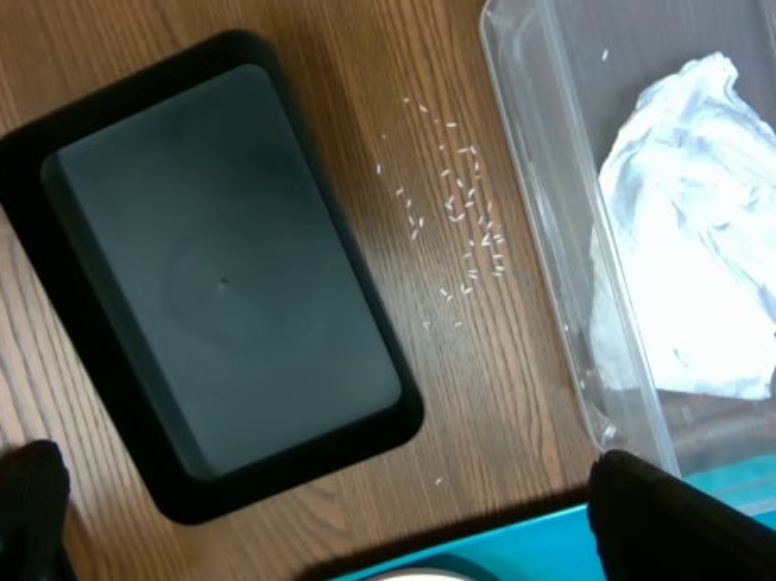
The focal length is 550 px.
I'd like the distance from the camera to the shallow black rectangular tray at column 200, row 487. (in centimetres) Answer in JSON.
=> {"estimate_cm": 39.1}
Determine the physical width of the shallow black rectangular tray at column 200, row 487. (in centimetres) Answer in JSON.
=> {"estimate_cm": 19.4}
what length is the shallow black rectangular tray at column 200, row 487
(in centimetres) Answer in JSON.
=> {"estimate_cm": 28.8}
